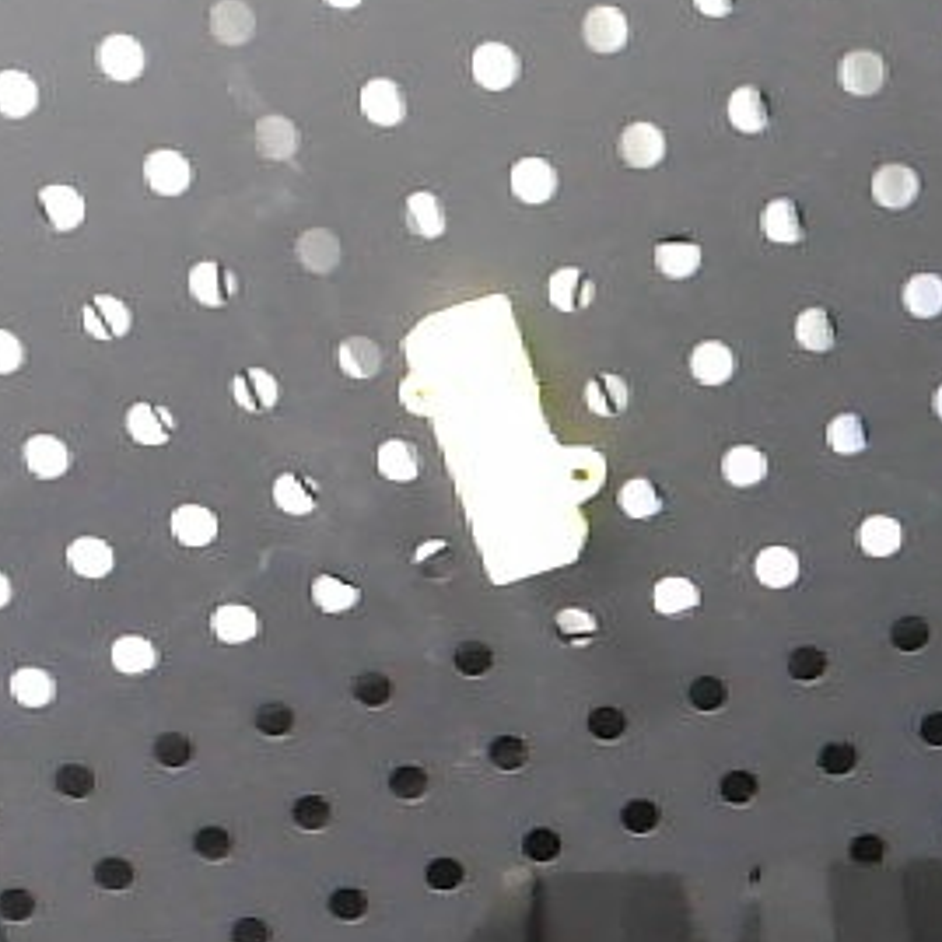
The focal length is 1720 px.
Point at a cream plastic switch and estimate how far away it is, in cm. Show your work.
Position in the image: (502, 439)
Edge pixels: (445, 310), (568, 566)
Apparent size = √((568 − 445)² + (566 − 310)²) = 284 px
Physical size ≈ 3.8 cm
Depth = focal length × physical size ÷ apparent size = 1720 × 3.8 ÷ 284 = 23.0 cm
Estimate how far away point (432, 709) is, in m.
0.256
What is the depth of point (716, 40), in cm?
23.3
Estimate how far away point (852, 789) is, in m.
0.261
